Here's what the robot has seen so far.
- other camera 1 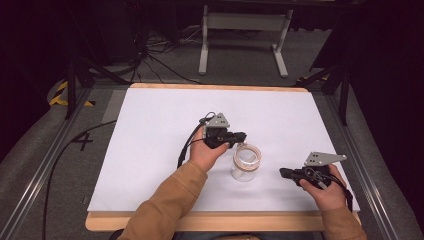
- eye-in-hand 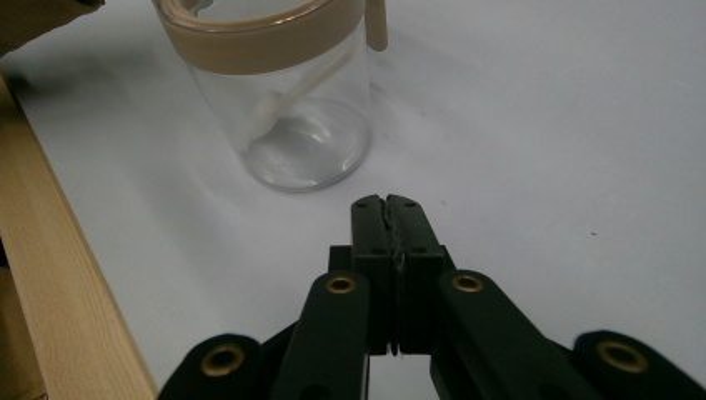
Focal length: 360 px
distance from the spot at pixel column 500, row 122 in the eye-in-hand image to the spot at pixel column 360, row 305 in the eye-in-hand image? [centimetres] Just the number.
17.6
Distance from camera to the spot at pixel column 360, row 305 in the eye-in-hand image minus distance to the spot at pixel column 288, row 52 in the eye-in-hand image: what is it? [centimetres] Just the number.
-5.9
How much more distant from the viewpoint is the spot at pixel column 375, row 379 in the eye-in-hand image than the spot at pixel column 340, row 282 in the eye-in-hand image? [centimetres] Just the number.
6.8
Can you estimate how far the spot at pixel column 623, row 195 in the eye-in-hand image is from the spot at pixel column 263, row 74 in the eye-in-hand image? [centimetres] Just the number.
17.5
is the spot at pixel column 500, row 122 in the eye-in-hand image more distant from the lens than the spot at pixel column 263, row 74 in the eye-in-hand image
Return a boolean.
True
